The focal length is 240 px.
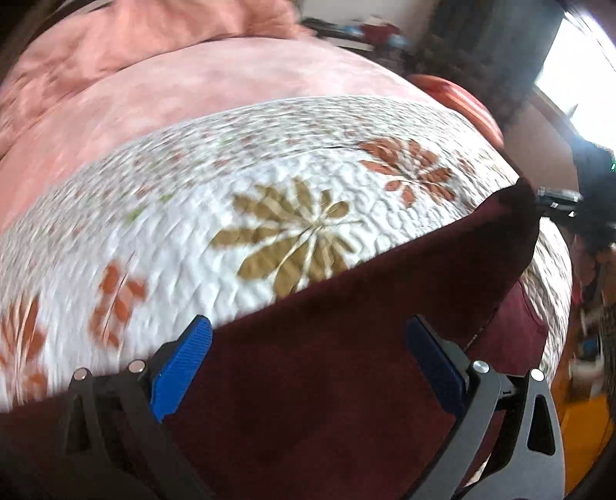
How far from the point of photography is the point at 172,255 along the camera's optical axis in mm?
182

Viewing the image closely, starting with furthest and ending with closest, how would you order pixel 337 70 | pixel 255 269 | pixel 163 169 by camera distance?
pixel 337 70
pixel 163 169
pixel 255 269

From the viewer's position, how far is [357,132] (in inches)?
13.21

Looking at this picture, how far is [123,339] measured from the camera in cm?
13.8

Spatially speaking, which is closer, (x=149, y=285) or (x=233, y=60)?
(x=149, y=285)

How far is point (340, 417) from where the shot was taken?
14.4 cm

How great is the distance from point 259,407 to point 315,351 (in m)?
0.06

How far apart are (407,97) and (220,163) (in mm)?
591

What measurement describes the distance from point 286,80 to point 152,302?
49.9cm

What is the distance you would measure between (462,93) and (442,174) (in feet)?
3.44

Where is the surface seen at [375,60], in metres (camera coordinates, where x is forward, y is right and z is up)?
(1.400, 0.534, 1.576)

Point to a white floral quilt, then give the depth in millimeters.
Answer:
(193, 215), 206 millimeters

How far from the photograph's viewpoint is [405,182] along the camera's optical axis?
0.963 feet

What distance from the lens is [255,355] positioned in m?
0.16

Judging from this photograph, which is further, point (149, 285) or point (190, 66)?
point (190, 66)

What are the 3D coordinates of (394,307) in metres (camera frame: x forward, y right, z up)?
(0.198, 0.075, -0.049)

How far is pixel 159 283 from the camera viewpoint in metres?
0.17

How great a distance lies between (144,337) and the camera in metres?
0.14

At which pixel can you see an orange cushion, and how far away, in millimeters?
(454,96), 791 millimeters
